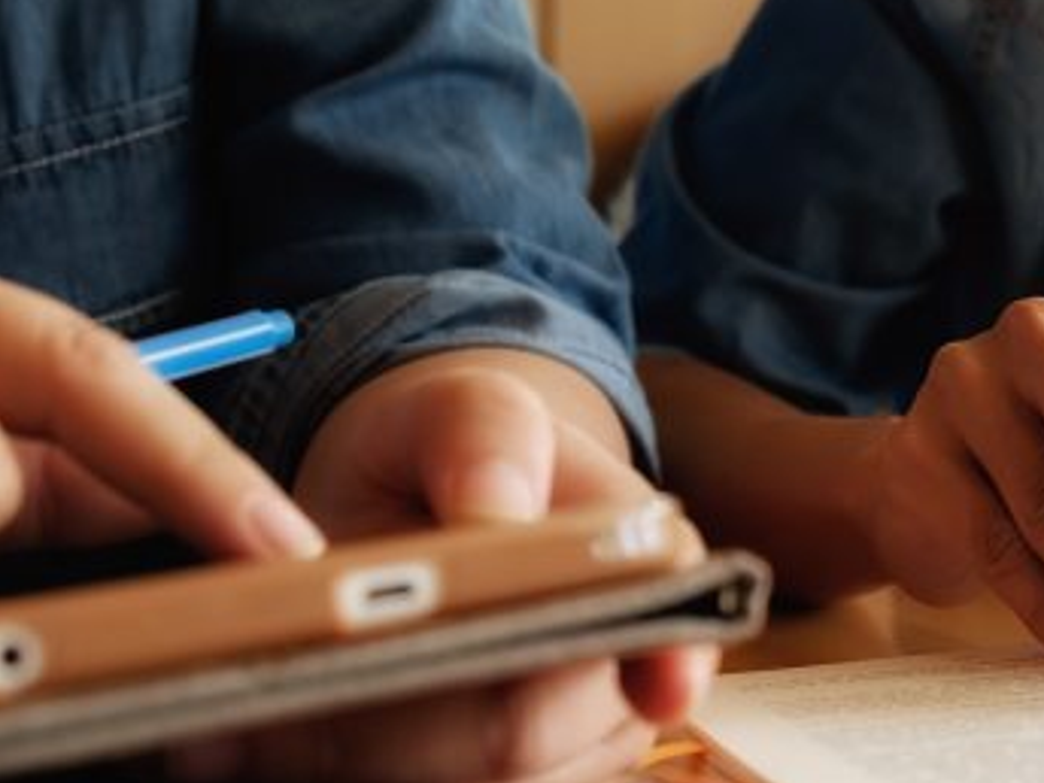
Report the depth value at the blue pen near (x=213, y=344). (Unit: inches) It's about 27.2 inches away.
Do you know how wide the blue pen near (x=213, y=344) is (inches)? Just about 0.3 inches.
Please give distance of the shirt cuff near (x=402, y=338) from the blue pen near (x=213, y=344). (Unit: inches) Roughly 1.5 inches in a straight line.
